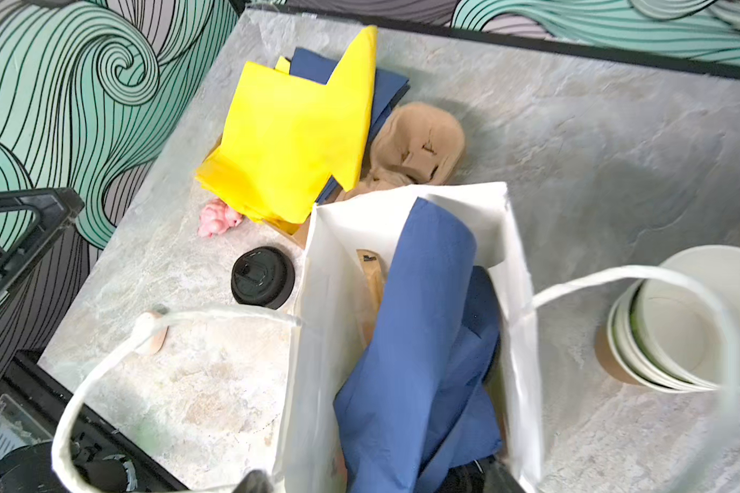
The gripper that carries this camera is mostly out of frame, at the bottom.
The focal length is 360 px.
Prompt: Which side of the fingers is the round black lid at pixel (261, 273) on, and how far over in inches?
Response: 5.9 to the left

Prompt: Which side of the fingers is the blue napkin at pixel (415, 416) on, and how far over in inches?
Response: 1.0 to the right

Prompt: What is the projected distance from the fingertips to the round black lid at pixel (261, 273) along the approach direction in inches? Number only.
Response: 15.4

Prompt: Does the TCP fall short of the blue napkin at pixel (415, 416) after 2 in along its heading? Answer yes or no.
Response: yes

